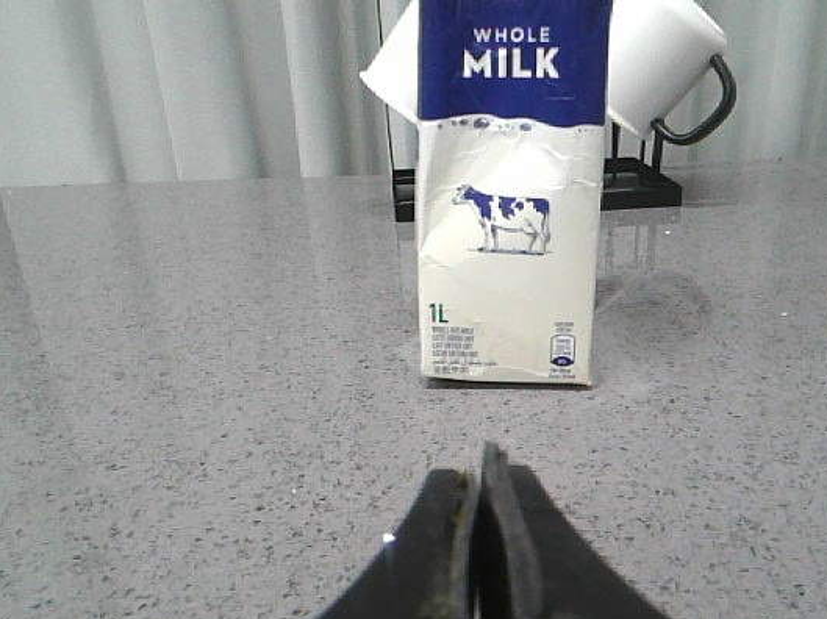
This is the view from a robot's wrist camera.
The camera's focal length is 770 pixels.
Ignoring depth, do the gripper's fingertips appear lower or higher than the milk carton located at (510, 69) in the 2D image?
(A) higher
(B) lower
B

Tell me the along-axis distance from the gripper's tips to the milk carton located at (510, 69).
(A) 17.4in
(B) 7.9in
B

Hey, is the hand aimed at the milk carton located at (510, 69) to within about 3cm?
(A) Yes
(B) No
B

